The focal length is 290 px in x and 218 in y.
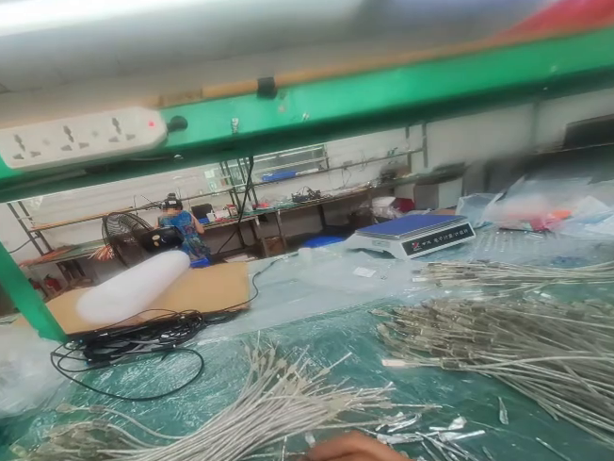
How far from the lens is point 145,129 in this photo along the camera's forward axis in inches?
12.31

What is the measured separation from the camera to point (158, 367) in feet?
1.570

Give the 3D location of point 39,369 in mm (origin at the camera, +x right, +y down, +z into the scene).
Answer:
(-524, 361, 420)

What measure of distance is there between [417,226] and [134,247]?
1.152 meters

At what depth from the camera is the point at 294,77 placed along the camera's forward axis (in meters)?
0.394

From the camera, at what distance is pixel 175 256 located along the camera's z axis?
42.91 inches

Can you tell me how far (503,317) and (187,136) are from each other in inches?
23.24

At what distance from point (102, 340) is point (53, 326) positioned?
0.473 ft

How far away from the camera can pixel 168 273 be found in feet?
3.151

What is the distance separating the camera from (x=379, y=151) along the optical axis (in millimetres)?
4245

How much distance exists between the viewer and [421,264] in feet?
3.102

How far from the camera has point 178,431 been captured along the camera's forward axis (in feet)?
1.064

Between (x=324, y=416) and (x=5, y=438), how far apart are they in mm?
501

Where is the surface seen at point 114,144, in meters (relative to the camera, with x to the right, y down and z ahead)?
(-0.209, -0.125, 0.303)

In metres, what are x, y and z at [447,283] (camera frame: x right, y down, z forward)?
(0.319, 0.176, 0.790)

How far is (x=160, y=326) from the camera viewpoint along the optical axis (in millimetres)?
630
